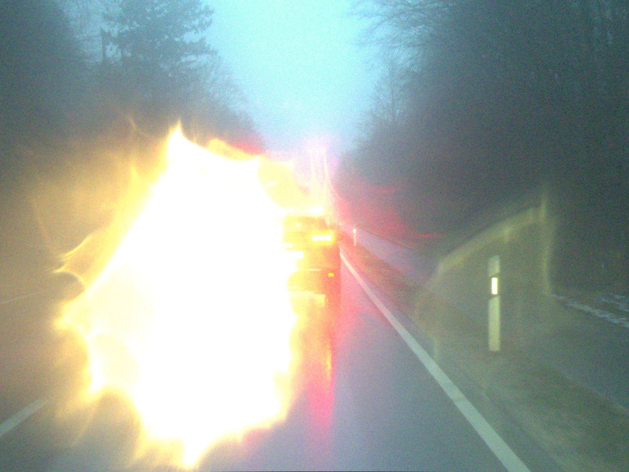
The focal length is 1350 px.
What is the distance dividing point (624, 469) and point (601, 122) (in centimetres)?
3845

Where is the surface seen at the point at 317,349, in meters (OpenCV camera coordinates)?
(0.05, 1.74, 20.87)

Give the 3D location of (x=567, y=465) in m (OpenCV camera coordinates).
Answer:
(1.62, 1.45, 8.61)

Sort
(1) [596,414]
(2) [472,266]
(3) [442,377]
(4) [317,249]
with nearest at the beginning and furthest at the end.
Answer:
1. (1) [596,414]
2. (3) [442,377]
3. (2) [472,266]
4. (4) [317,249]

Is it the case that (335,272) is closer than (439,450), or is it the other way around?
(439,450)

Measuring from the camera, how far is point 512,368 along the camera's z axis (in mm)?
14009

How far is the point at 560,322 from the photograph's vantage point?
48.5 ft

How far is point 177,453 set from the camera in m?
8.42

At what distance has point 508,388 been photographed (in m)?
12.0

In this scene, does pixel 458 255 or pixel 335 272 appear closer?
pixel 458 255

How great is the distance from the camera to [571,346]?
48.7ft

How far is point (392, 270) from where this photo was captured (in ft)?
68.4

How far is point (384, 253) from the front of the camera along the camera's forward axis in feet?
68.8

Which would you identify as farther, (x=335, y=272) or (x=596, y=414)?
(x=335, y=272)

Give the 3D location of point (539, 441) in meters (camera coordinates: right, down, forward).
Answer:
(1.58, 1.43, 9.44)

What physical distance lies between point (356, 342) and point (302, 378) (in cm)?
101

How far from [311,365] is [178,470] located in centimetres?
1296

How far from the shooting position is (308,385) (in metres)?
20.9

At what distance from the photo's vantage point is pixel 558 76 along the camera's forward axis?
53.2 m

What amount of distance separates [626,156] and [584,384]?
27.1 meters

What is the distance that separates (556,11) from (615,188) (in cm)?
863

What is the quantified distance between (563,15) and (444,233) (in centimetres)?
2550

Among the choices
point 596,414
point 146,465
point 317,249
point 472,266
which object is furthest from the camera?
point 317,249
